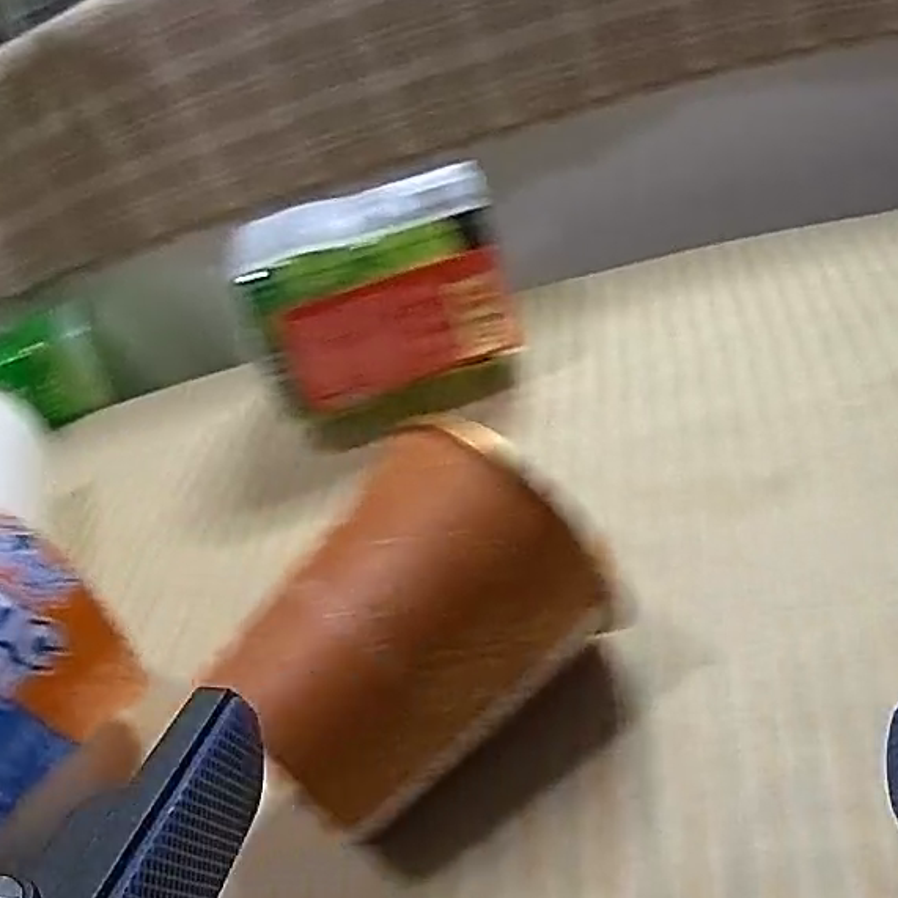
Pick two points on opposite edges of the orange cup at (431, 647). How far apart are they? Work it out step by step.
Physical size: about 5.5 cm
Opposite edges: (328, 534), (501, 723)
Size in pixels = sqrt((501 - 328)^2 + (723 - 534)^2) = 256 px
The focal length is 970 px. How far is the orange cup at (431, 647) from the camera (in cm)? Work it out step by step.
Distance from the camera = focal length * physical size / size in pixels = 970 * 5.5 / 256 = 20.8 cm
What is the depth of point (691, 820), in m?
0.194
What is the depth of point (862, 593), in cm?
23.3
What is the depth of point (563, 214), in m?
0.452
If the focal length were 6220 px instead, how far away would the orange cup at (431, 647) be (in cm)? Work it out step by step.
Distance from the camera = focal length * physical size / size in pixels = 6220 * 5.5 / 256 = 133.6 cm
